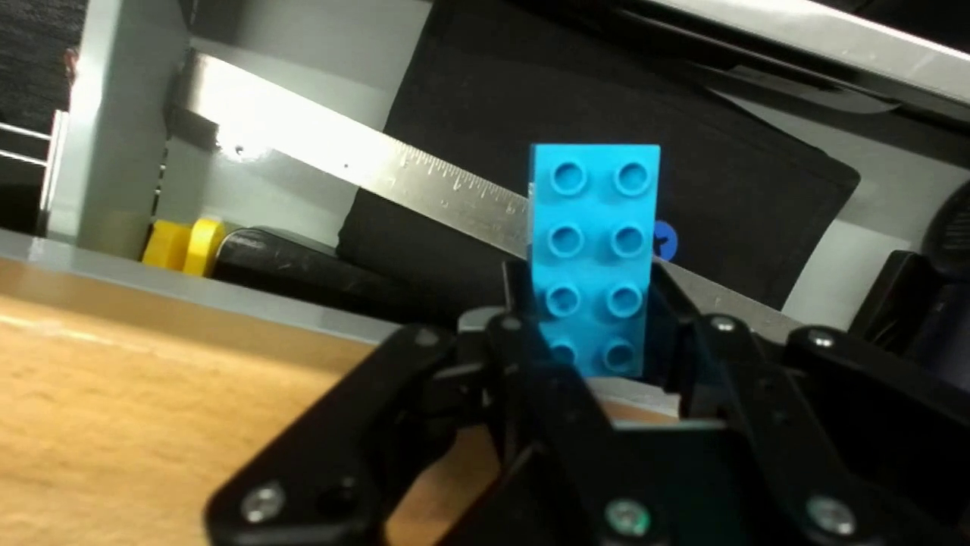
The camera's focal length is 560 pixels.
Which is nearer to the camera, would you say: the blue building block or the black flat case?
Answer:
the blue building block
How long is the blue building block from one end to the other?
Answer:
roughly 6.4 cm
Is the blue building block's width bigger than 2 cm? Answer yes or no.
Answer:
yes
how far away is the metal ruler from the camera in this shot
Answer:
roughly 24.3 cm
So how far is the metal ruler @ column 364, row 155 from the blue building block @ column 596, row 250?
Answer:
roughly 13.2 cm
